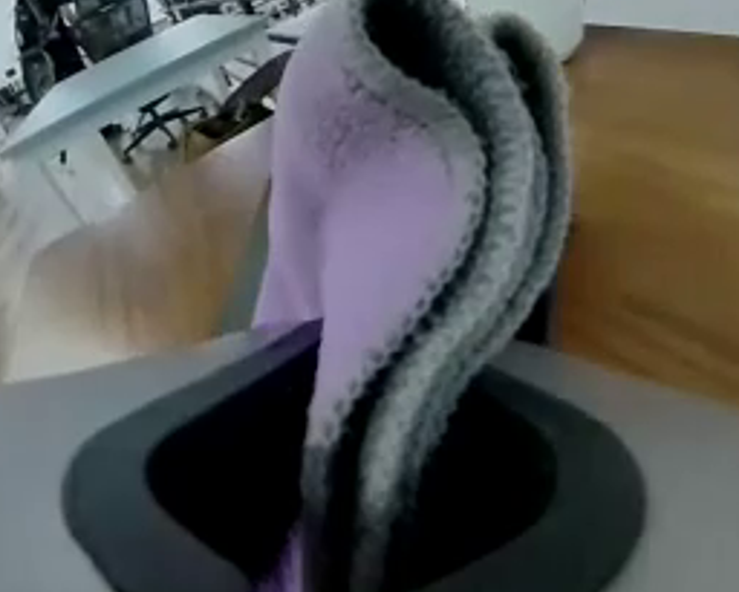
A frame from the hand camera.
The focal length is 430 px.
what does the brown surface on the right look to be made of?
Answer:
Wood, or a wood-look laminate
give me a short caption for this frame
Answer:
A folded purple and grey cloth hangs in front of a wrist camera, with a wooden surface and an office behind it.
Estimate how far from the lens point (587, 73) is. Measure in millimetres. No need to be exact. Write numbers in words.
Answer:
three hundred twenty-three millimetres
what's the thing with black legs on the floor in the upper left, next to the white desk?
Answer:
It looks like the wheeled base of an office chair.
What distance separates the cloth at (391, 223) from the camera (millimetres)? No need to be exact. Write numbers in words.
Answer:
seventy-nine millimetres
